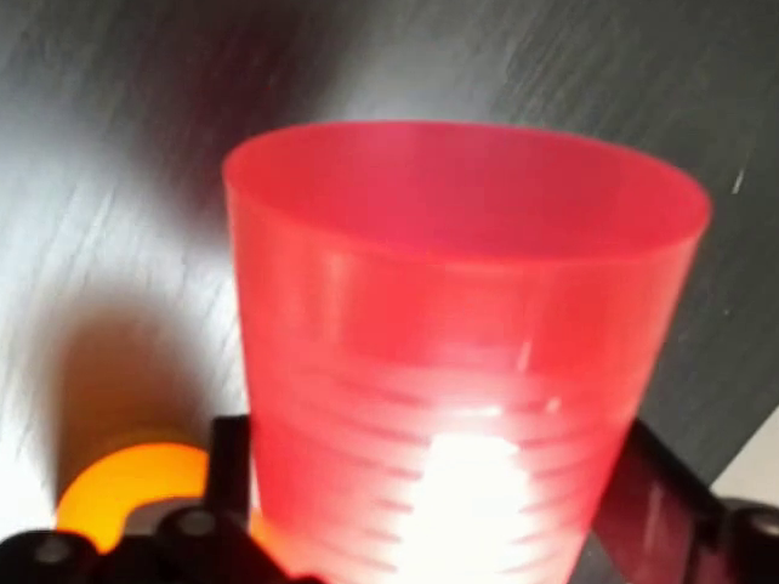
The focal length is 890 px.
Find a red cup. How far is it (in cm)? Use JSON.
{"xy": [464, 254], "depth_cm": 11.8}
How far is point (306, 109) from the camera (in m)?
0.218
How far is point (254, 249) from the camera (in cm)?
13.6
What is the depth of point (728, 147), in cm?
25.4
